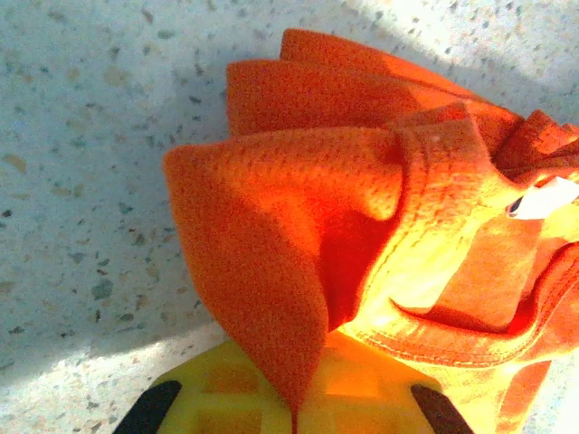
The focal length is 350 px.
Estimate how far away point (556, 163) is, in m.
0.113
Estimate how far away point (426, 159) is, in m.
0.066
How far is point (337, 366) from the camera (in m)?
0.070
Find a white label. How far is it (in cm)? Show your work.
Position in the image: (550, 197)
Endpoints: (513, 218), (572, 181)
Apparent size = sqrt((572 - 513)^2 + (218 - 181)^2) = 70 px
Actual size ≈ 2.2 cm
Distance from the camera = focal length * actual size / apparent size = 350 * 2.2 / 70 = 11.0 cm
